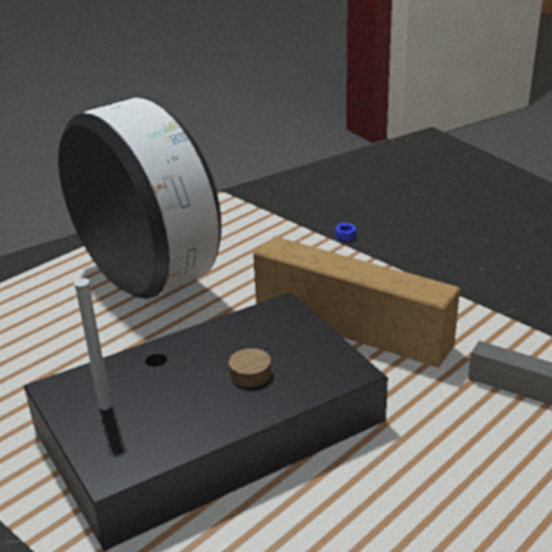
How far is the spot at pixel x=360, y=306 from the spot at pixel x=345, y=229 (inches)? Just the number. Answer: 3.9
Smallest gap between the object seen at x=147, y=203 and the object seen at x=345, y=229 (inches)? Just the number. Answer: 3.0
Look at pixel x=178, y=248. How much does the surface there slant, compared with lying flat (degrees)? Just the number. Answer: 84
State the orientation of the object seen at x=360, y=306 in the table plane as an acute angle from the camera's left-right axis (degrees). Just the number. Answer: 32
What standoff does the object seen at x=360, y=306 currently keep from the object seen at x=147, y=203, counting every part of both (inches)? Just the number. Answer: 0.6
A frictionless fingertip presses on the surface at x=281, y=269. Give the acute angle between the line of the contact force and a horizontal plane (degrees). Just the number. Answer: 1
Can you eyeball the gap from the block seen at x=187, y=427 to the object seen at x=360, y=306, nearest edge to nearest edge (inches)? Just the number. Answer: 0.3
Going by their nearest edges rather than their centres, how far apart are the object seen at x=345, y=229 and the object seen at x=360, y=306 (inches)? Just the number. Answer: 2.3
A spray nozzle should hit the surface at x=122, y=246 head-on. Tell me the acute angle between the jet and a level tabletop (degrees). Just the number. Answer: 0
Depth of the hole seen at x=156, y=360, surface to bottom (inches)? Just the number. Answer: 0.2
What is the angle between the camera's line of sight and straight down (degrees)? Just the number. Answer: 58
